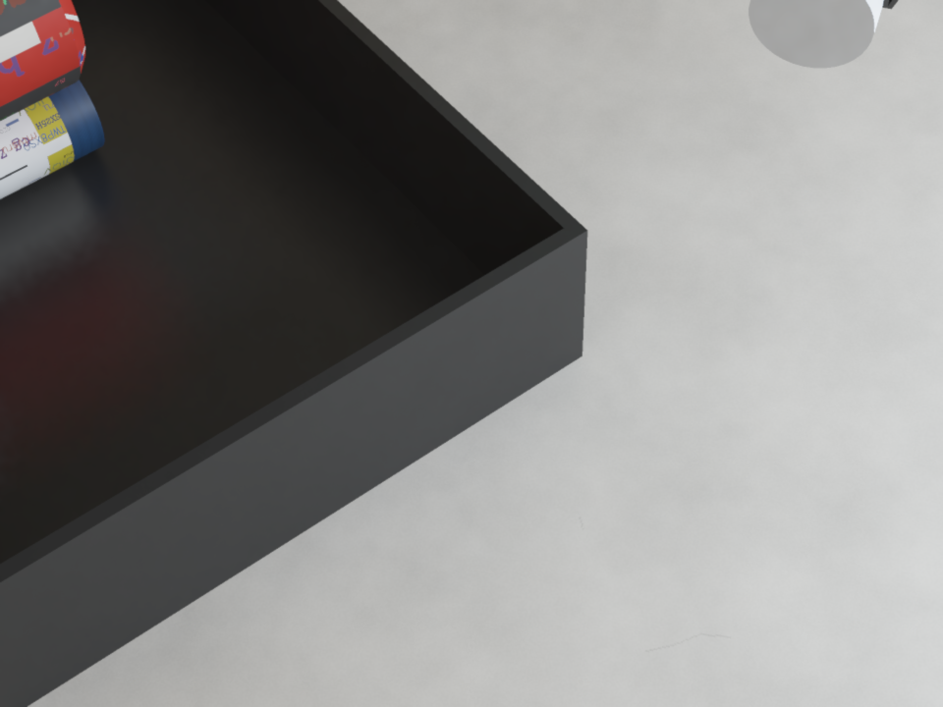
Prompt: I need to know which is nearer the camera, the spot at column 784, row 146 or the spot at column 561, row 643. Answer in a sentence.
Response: The spot at column 561, row 643 is closer.

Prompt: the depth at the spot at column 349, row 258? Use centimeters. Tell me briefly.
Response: Looks like 74.3cm.

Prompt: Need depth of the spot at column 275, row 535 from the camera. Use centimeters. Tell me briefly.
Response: Depth: 65.4cm.

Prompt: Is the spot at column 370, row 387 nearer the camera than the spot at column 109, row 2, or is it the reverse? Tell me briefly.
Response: The spot at column 370, row 387, it seems.

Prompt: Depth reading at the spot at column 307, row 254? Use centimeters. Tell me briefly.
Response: Somewhere near 74.5cm.

